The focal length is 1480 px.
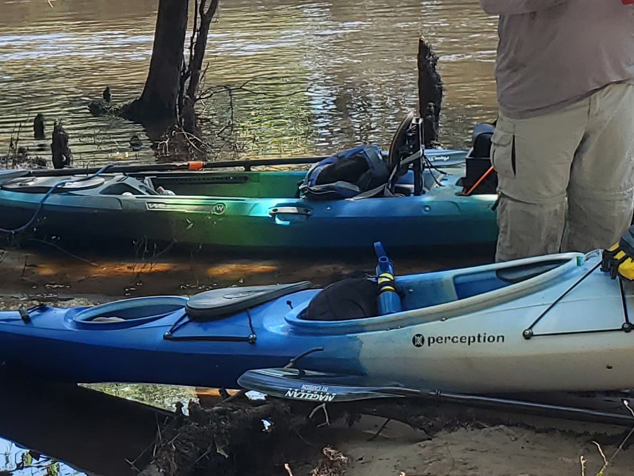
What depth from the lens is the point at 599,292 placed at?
5473 mm

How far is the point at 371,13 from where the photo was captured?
20.1m

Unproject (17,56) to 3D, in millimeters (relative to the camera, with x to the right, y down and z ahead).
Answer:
(-3532, -2147, 17332)

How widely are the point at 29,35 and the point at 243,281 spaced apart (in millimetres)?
11758

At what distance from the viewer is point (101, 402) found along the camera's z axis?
663cm

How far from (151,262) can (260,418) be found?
3.23 meters

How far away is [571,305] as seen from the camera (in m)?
5.49

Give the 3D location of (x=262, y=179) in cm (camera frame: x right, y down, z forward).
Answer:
(-33, -35, 909)

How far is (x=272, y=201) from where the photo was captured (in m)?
8.57

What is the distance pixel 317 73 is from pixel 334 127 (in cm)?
299

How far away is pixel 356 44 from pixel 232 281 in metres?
9.18

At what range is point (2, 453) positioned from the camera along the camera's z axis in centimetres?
608

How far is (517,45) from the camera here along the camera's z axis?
5.86 metres

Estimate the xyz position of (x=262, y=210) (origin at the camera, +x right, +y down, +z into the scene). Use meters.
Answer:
(-0.32, -0.16, 8.54)

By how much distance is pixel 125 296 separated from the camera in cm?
812

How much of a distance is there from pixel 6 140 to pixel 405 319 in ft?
23.3

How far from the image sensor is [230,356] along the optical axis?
19.8 ft

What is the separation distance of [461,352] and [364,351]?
1.21ft
